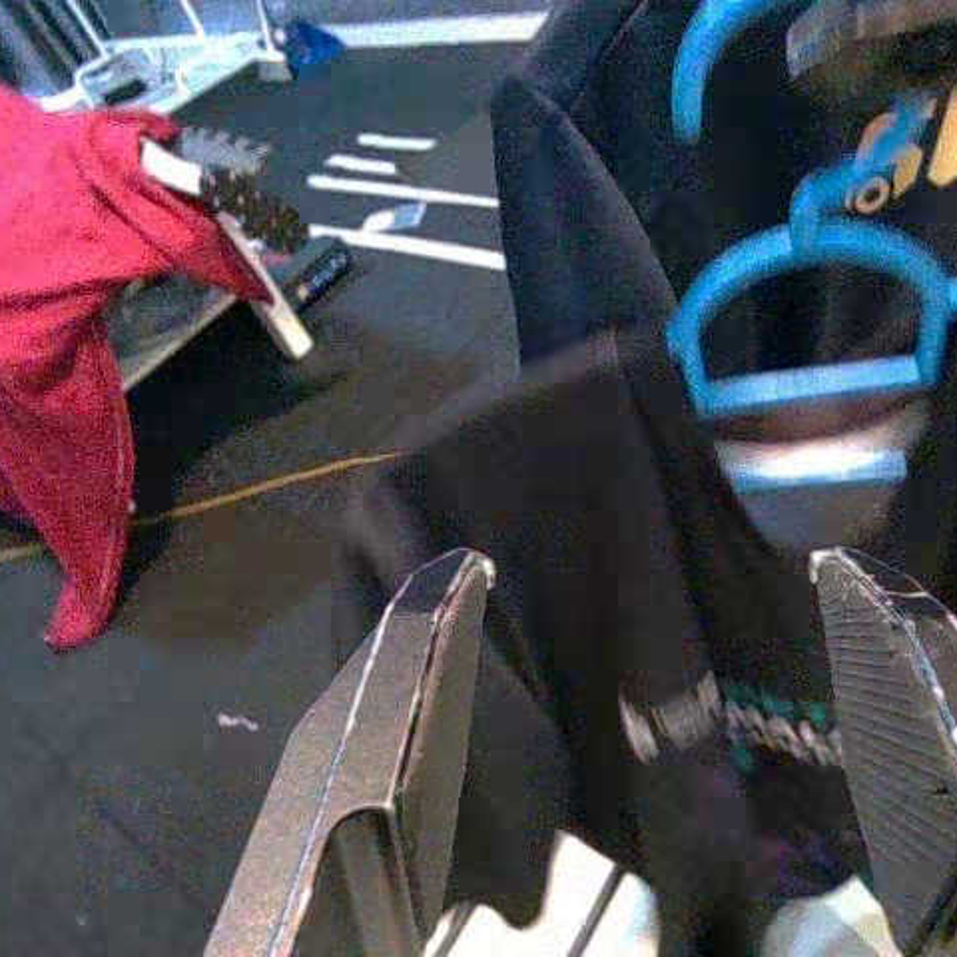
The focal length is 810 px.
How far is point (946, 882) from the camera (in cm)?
7.3
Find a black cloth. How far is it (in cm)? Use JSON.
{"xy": [654, 716], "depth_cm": 35.9}
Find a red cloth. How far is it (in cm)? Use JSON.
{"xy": [56, 214], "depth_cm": 114.7}
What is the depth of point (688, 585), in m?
0.321
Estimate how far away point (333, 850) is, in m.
0.066
